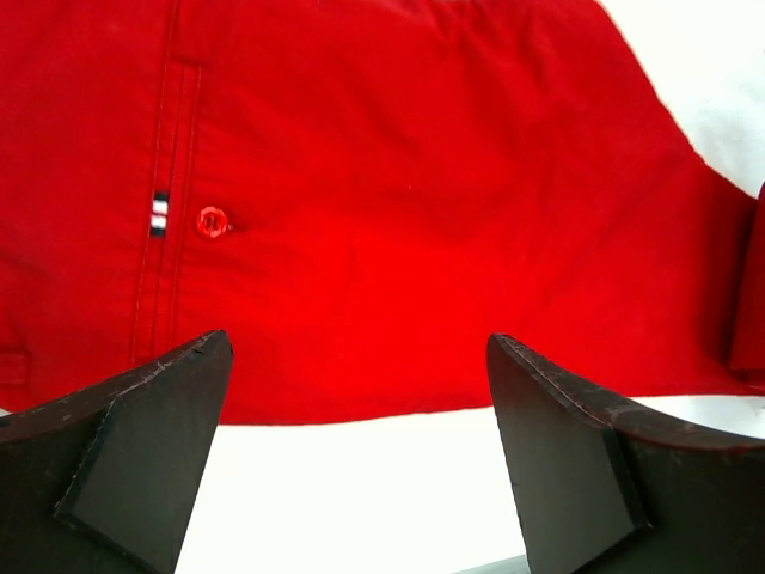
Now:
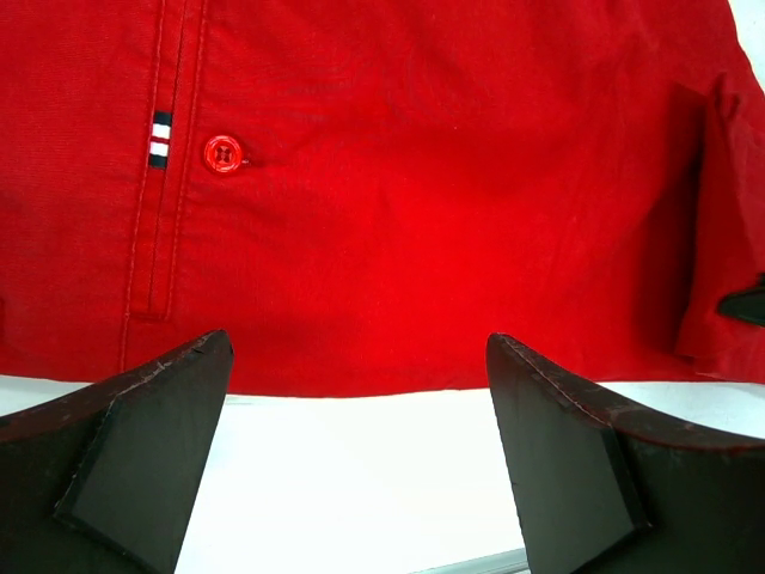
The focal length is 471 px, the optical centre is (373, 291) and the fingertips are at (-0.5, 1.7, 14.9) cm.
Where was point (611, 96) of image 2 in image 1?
[548, 150]
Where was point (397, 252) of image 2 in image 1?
[369, 292]
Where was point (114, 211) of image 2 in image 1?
[121, 274]
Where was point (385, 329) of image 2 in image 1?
[365, 360]
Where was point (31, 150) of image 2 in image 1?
[53, 229]
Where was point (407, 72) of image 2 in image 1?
[367, 145]
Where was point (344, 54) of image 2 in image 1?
[312, 135]
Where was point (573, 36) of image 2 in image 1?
[510, 104]
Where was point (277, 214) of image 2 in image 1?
[260, 268]
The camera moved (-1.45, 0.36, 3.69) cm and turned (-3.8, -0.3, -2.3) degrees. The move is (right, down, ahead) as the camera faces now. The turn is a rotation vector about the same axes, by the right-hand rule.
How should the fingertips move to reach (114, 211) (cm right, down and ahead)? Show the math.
Match in image 1: (121, 274)
Lens distortion: small
Without the rotation = (121, 274) rotated by (3.8, 0.3, 2.3) degrees = (124, 233)
Shift in y = 233 - 211 = 22 px
Pixels from centre = 233 - 291 = -58 px
Depth = (focal length * move down - pixels from centre * move ahead) / shift = (471 * 0.36 - (-58) * 3.69) / 22 = (169.56 - (-214.02)) / 22 = 383.58 / 22 = 17.4 cm
Right of the camera = (x - centre x) * depth / focal length = (114 - 373) * 17.4 / 471 = -9.6 cm
Down from the camera = (y - centre y) * depth / focal length = (211 - 291) * 17.4 / 471 = -3.0 cm
From the fingertips = (right, down, depth) - fingertips = (-9.6, -3.0, 17.4) - (-0.5, 1.7, 14.9) = (-9.1, -4.7, 2.5) cm
Would closing now pinch that exact spot? no
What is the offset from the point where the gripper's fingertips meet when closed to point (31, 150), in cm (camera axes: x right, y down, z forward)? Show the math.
Match in image 1: (53, 229)
Lens distortion: small
Without the rotation = (53, 229) rotated by (3.8, 0.3, 2.3) degrees = (56, 184)
Shift in y = 184 - 150 = 34 px
Pixels from centre = 184 - 291 = -107 px
Depth = (focal length * move down - pixels from centre * move ahead) / shift = (471 * 0.36 - (-107) * 3.69) / 34 = (169.56 - (-394.83)) / 34 = 564.39 / 34 = 16.6 cm
Right of the camera: about -12.2 cm
Down from the camera: about -5.1 cm
From the fingertips = (right, down, depth) - fingertips = (-12.2, -5.1, 16.6) - (-0.5, 1.7, 14.9) = (-11.7, -6.8, 1.7) cm
Would closing now pinch that exact spot? no
